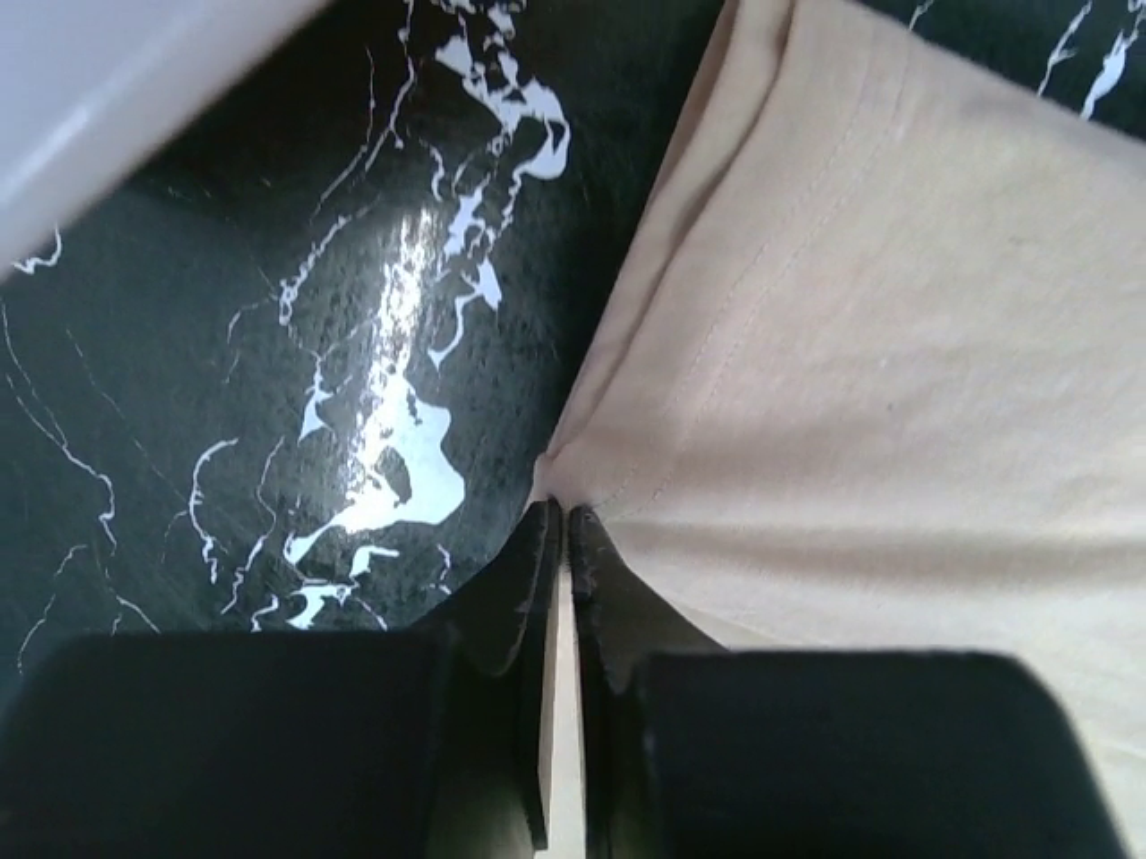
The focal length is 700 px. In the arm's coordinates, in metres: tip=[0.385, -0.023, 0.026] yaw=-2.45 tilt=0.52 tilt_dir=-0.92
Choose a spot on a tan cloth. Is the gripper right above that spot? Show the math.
Tan cloth: at (853, 428)
Spot straight below the gripper: (566, 500)
Offset right in the image ≈ 0.062 m
Offset up in the image ≈ 0.020 m
Image right, in the arm's axes = (cos(yaw), sin(yaw)) = (cos(-2.45), sin(-2.45)) = (-0.770, -0.638)
Image up, in the arm's axes = (-sin(yaw), cos(yaw)) = (0.638, -0.770)
Move = offset right * image right + offset up * image up = 0.062 * (-0.770, -0.638) + 0.020 * (0.638, -0.770) = (-0.035, -0.055) m
Goal = tip + move = (0.385, -0.023) + (-0.035, -0.055) = (0.350, -0.078) m
Distance to move = sqrt((-0.035)^2 + (-0.055)^2) = 0.065 m
Lined up (within 0.02 m)? 0.065 >= 0.02, so no
